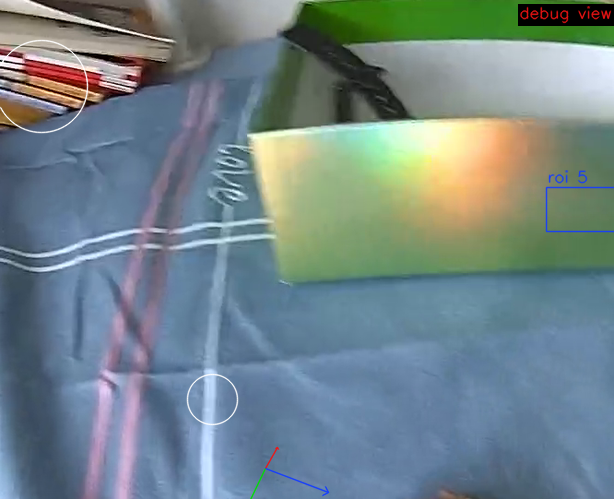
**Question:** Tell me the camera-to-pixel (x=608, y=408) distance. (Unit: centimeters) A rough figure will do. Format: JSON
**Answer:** {"estimate_cm": 17}

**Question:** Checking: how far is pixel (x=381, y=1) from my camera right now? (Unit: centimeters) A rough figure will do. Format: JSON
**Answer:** {"estimate_cm": 35}

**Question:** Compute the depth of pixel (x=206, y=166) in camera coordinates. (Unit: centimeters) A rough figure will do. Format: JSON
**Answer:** {"estimate_cm": 34}

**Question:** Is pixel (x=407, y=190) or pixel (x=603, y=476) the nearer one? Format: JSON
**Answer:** {"estimate": "pixel (x=603, y=476)"}

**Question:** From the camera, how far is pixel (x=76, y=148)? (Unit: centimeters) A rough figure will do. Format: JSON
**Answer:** {"estimate_cm": 41}

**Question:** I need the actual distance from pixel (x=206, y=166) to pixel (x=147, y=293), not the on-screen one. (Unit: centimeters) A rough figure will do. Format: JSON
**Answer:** {"estimate_cm": 11}

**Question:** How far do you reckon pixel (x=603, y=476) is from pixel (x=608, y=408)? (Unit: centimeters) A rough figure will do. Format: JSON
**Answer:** {"estimate_cm": 3}

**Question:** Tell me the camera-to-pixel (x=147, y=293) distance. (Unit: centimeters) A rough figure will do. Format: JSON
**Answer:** {"estimate_cm": 26}

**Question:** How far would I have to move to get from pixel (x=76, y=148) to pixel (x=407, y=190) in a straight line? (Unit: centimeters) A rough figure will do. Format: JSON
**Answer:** {"estimate_cm": 30}

